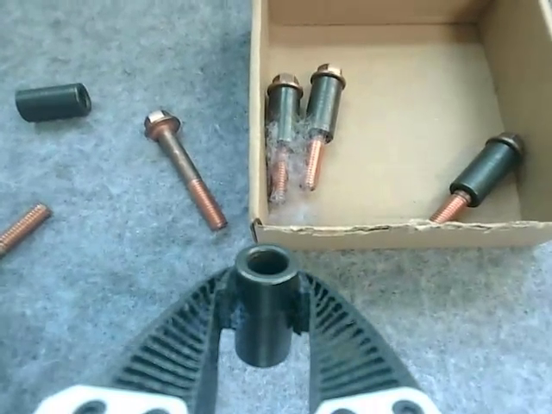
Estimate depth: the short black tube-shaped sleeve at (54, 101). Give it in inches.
8.6 in.
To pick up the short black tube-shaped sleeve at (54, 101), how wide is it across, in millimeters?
18 mm.
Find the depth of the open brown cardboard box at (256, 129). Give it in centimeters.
17.1 cm.
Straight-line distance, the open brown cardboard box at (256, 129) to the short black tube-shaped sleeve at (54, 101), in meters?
0.128 m.
